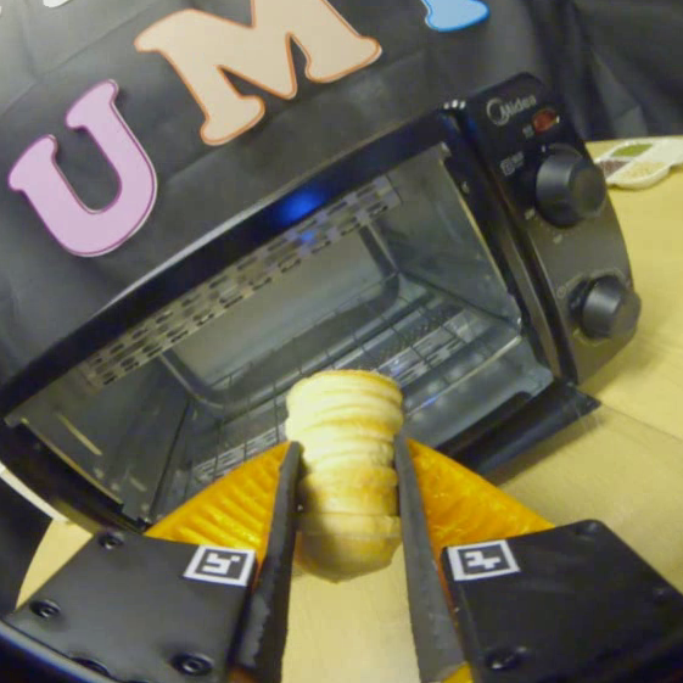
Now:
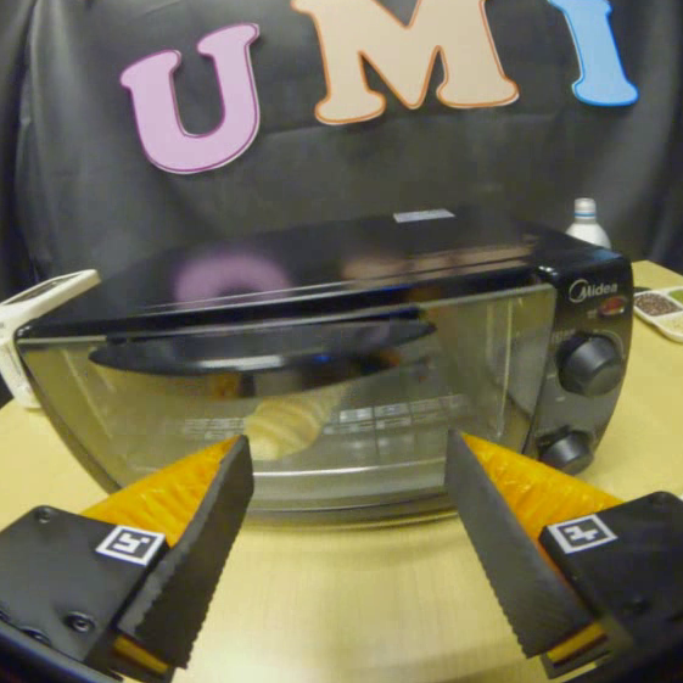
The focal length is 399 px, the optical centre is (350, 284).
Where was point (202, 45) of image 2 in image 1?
[71, 119]
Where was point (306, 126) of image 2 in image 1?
[199, 156]
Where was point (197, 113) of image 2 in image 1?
[94, 187]
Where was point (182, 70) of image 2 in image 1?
[61, 151]
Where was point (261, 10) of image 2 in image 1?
[111, 65]
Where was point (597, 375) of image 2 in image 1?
[575, 187]
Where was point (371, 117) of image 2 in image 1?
[256, 121]
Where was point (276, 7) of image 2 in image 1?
[124, 57]
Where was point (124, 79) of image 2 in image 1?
[13, 182]
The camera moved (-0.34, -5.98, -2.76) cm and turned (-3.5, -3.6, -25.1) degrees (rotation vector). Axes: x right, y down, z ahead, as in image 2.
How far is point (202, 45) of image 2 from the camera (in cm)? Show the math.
In image 1: (71, 119)
Lens distortion: too large to triangulate
Estimated depth: about 59.0 cm
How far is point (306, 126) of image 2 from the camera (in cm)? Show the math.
In image 1: (199, 156)
Lens distortion: too large to triangulate
Estimated depth: about 64.1 cm
